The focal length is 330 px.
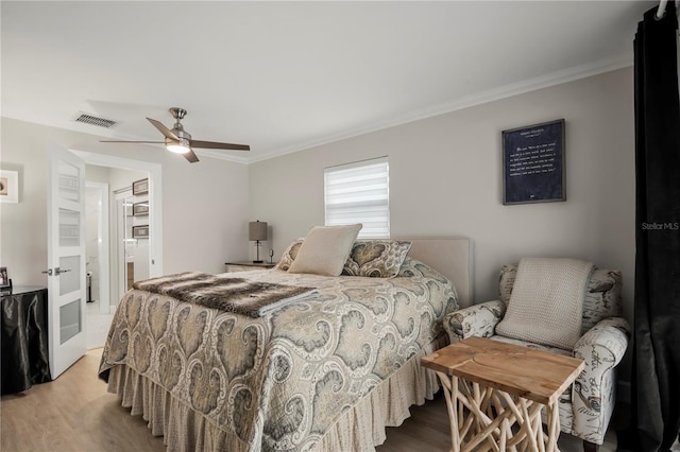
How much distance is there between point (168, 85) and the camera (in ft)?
8.55

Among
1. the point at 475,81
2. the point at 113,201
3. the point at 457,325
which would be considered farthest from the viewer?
the point at 113,201

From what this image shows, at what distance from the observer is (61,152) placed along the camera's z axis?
3000 millimetres

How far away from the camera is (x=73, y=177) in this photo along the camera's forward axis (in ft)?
10.7

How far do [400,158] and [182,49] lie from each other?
85.5 inches

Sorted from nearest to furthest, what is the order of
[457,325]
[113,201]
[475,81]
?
1. [457,325]
2. [475,81]
3. [113,201]

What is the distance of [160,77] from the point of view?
8.14 feet

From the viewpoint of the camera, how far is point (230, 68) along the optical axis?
7.82ft

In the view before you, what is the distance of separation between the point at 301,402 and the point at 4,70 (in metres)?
3.00

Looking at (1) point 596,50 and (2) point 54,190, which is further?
(2) point 54,190

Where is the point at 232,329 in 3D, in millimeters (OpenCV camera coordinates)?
(-510, 490, 1579)

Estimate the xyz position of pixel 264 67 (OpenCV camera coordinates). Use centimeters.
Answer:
(-54, -113, 238)

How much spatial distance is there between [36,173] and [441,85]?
3853 mm

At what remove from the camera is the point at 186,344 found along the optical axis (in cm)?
179

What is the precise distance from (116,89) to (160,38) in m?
0.97

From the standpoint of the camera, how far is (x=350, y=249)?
300 centimetres

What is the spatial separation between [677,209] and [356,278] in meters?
1.95

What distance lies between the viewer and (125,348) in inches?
90.5

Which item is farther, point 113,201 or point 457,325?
point 113,201

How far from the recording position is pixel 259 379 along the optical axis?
1.35 meters

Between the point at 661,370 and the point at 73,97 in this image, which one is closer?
the point at 661,370

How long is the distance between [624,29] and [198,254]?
468 cm

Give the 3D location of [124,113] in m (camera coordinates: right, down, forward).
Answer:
(-2.02, -1.06, 3.14)
